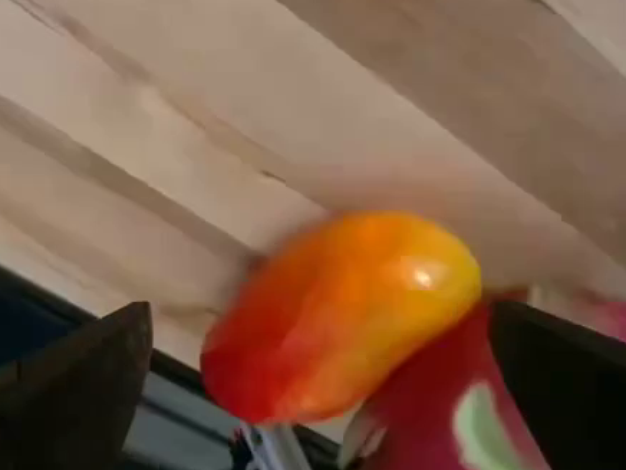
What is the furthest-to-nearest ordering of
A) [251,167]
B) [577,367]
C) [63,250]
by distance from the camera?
[63,250] > [251,167] > [577,367]

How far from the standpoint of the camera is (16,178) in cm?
20.2

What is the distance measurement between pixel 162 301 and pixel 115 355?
6.27 inches

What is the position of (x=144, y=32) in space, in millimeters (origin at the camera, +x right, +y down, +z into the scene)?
(-59, -70, 158)

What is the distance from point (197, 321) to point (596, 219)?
18.6cm

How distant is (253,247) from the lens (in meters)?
0.209

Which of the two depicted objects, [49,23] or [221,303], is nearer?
[49,23]

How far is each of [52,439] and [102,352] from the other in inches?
0.66

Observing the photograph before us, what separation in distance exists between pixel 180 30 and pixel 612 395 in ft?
0.510

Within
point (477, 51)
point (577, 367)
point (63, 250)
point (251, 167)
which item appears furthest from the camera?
point (63, 250)

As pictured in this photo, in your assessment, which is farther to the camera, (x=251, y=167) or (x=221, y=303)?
(x=221, y=303)

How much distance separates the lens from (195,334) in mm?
249

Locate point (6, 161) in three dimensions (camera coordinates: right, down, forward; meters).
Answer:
(-0.136, -0.033, 0.198)

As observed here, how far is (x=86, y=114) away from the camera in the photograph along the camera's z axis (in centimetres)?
17.9

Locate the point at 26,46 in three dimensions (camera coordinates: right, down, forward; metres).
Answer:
(-0.107, -0.070, 0.166)

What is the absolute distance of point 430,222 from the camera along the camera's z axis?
7.45 inches

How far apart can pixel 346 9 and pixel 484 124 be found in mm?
61

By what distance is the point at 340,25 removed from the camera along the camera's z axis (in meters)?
0.150

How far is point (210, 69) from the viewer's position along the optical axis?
16.4 centimetres

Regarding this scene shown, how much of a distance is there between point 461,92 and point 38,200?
187 mm

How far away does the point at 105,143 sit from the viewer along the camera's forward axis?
18.6 centimetres

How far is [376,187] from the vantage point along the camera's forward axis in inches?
7.24
